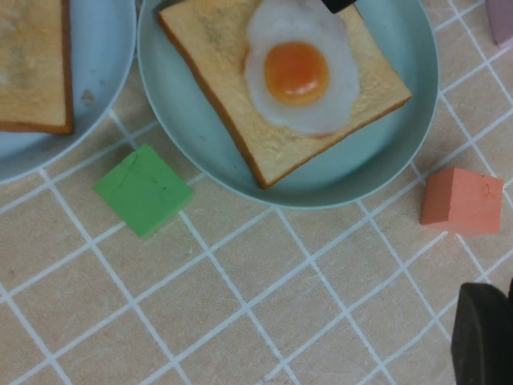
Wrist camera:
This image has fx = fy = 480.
Prompt: How wide is the red-orange block @ (462,199), for grasping purposes? Use centimetres.
Response: 4.8 centimeters

